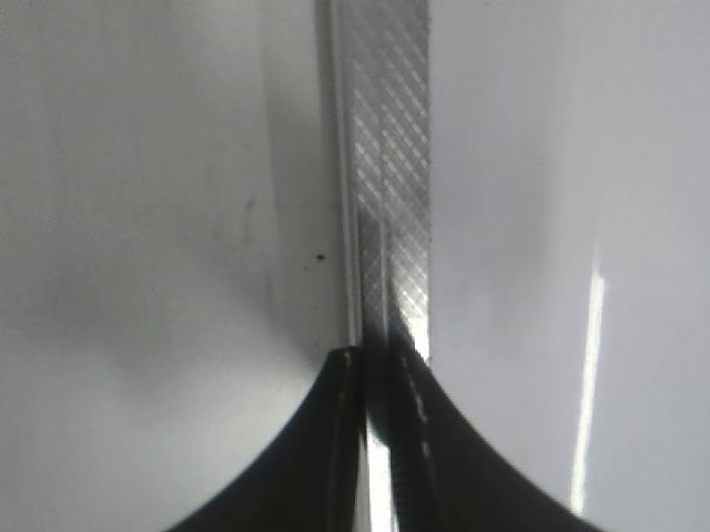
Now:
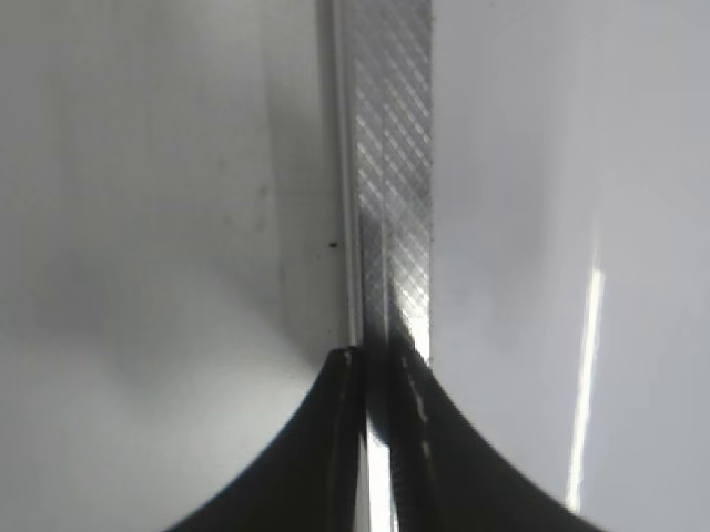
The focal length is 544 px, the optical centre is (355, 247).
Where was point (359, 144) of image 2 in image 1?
[358, 144]
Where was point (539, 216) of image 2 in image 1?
[537, 216]
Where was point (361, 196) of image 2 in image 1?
[359, 197]
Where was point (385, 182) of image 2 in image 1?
[383, 182]
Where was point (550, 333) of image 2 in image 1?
[549, 332]
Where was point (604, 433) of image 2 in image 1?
[603, 434]
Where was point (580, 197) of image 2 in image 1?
[577, 197]
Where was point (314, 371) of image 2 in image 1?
[313, 372]
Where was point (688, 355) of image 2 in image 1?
[686, 355]
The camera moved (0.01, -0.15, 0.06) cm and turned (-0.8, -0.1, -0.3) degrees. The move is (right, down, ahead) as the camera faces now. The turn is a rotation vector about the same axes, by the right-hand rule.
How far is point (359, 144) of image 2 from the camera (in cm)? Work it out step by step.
Same point in image 1: (358, 144)
Lens distortion: small
Corrected for the turn = (358, 144) rotated by (0.8, 0.1, 0.3) degrees = (360, 136)
Shift in y = 136 - 144 = -8 px, too small to triangulate
Estimated depth ≈ 9.7 cm
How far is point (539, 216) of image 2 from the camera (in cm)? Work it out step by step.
Same point in image 1: (537, 216)
Lens distortion: small
Corrected for the turn = (537, 216) rotated by (0.8, 0.1, 0.3) degrees = (538, 209)
Shift in y = 209 - 216 = -7 px, too small to triangulate
Estimated depth ≈ 11.6 cm
